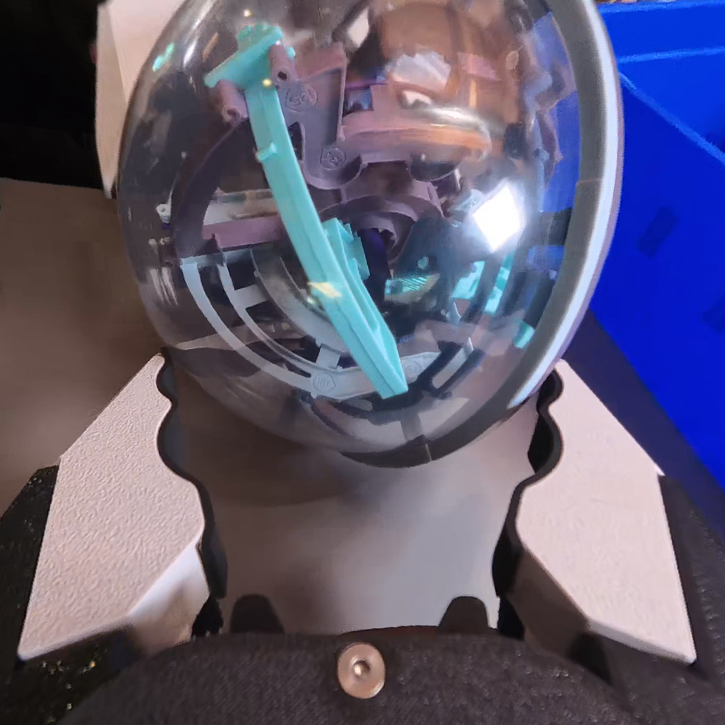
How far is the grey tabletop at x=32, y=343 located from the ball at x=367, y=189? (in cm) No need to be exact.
22

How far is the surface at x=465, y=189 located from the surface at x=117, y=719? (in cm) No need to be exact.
10

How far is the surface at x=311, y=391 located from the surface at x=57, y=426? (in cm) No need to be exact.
16

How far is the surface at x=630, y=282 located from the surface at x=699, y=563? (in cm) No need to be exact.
18

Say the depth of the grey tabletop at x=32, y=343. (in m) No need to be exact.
0.22

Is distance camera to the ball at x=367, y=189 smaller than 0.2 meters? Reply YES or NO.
YES

